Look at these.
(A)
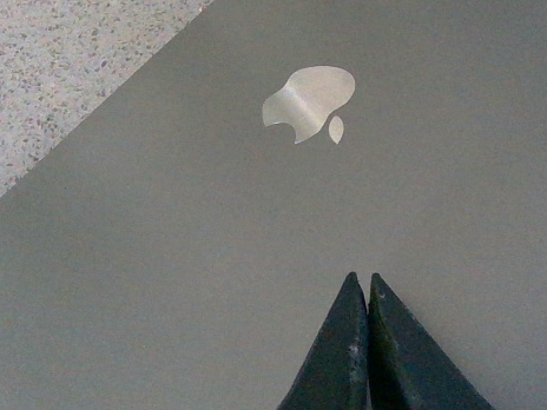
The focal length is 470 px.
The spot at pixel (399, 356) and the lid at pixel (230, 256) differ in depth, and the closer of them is the spot at pixel (399, 356).
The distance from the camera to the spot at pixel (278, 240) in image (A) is 136 millimeters.
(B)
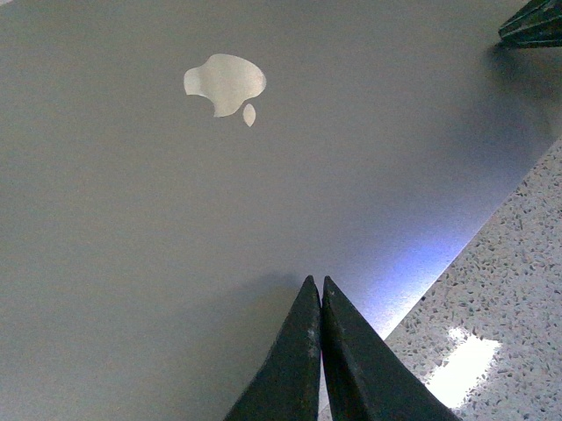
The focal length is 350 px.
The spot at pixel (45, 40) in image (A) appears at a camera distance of 257 millimeters.
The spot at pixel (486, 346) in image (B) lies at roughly 164 millimeters from the camera.
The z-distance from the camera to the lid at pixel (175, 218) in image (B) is 116 millimeters.
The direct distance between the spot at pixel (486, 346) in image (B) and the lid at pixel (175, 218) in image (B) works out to 153 millimeters.
